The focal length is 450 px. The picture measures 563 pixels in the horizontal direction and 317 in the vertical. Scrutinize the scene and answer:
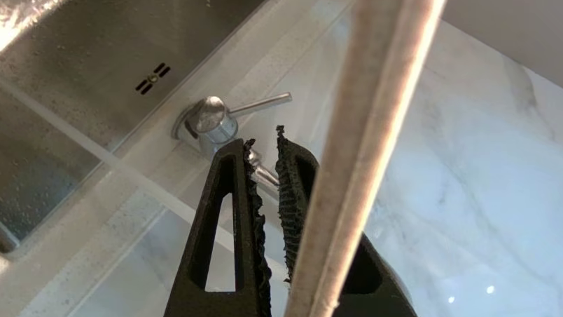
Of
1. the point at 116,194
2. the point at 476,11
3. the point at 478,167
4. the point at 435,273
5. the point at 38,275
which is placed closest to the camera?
the point at 38,275

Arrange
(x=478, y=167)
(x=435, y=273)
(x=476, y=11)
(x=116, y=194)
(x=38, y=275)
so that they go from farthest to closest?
(x=476, y=11), (x=478, y=167), (x=435, y=273), (x=116, y=194), (x=38, y=275)

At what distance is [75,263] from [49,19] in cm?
30.1

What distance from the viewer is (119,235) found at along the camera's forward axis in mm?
541

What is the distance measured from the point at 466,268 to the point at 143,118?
43.6 centimetres

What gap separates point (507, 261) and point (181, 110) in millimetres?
446

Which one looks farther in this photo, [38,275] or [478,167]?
[478,167]

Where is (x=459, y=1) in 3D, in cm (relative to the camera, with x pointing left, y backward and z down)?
(-26.7, -73.6, -23.9)

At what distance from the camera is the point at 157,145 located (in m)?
0.53

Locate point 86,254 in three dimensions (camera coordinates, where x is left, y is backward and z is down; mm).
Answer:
(238, -519, 116)

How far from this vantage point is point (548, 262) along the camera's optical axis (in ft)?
1.98

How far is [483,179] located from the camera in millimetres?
649

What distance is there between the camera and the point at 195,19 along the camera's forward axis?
57.0 centimetres

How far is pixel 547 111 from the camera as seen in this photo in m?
0.71

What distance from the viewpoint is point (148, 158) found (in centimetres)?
52.5

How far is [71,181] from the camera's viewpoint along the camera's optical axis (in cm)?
46.5

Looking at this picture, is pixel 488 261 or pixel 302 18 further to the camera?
pixel 302 18

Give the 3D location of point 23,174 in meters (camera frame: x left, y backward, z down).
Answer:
(0.282, -0.458, 0.017)

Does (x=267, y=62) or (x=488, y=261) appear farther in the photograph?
(x=267, y=62)

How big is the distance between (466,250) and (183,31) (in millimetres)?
451

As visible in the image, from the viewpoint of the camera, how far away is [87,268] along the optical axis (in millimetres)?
518

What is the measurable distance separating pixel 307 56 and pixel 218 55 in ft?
0.59

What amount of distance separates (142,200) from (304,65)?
31.2 centimetres
